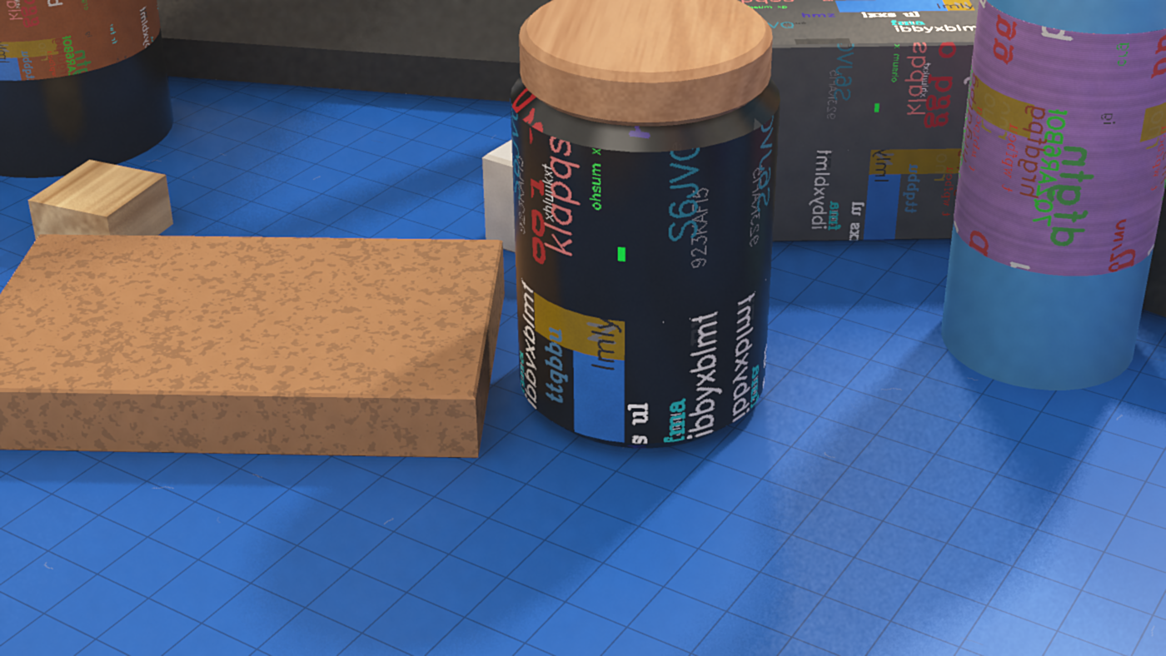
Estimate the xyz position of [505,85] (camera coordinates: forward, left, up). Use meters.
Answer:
(0.704, 0.032, 0.099)

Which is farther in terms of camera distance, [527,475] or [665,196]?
[527,475]

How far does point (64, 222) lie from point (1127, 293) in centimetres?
35.2

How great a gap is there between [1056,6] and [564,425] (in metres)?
0.179

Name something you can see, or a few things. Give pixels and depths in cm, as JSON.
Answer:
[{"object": "jar", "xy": [644, 215], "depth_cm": 45.4}]

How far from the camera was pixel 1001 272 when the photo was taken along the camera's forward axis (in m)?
0.512

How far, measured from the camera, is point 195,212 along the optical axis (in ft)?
2.068

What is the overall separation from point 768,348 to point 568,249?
10.5 centimetres

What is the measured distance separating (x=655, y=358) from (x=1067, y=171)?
0.128 meters

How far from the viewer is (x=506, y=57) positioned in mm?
702

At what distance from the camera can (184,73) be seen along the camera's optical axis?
28.79 inches

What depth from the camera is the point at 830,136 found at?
1.906ft

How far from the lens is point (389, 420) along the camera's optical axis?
0.491 meters

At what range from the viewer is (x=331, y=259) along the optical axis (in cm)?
55.4

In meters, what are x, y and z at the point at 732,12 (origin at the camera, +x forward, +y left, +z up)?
(0.474, -0.041, 0.087)

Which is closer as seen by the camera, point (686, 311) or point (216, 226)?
point (686, 311)

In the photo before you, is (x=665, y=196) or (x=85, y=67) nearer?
(x=665, y=196)

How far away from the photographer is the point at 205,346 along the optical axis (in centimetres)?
50.9
